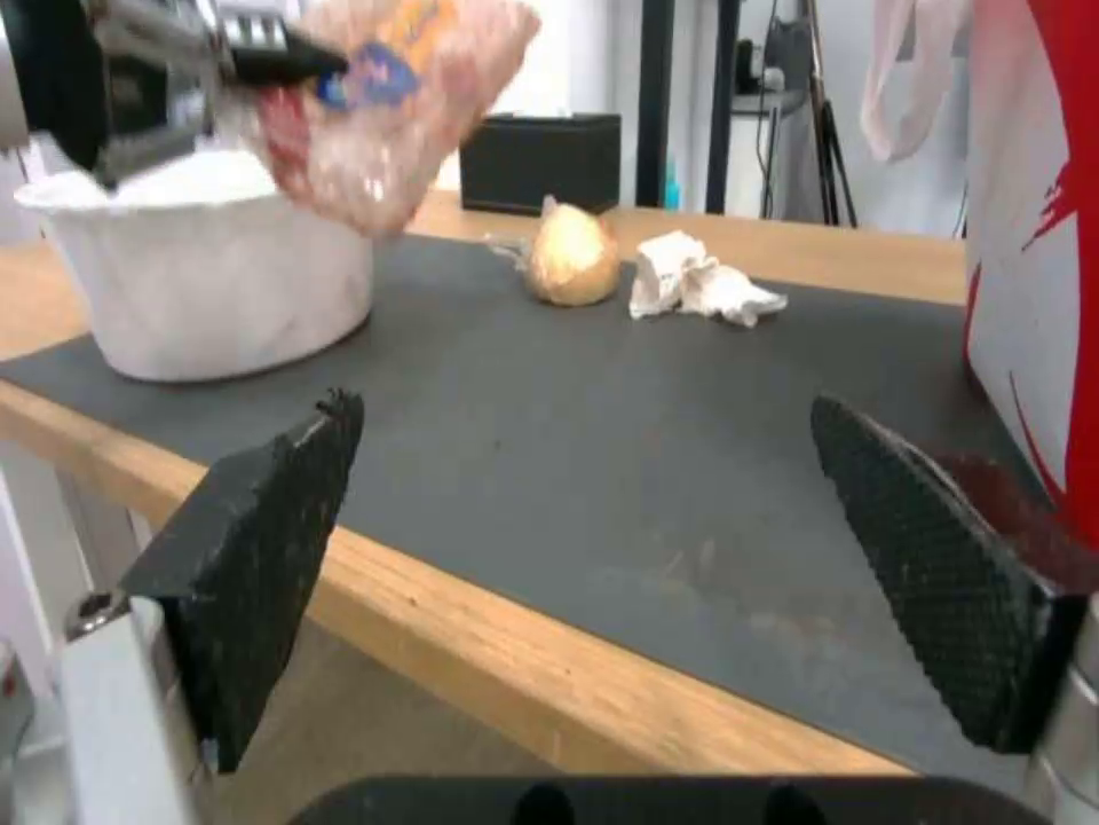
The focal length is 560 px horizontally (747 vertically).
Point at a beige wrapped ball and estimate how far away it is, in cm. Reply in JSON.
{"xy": [569, 258], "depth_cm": 45.7}
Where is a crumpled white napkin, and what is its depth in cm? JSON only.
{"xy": [700, 282], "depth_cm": 43.8}
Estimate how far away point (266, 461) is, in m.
0.091
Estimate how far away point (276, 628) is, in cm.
8.7
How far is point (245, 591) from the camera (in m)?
0.079
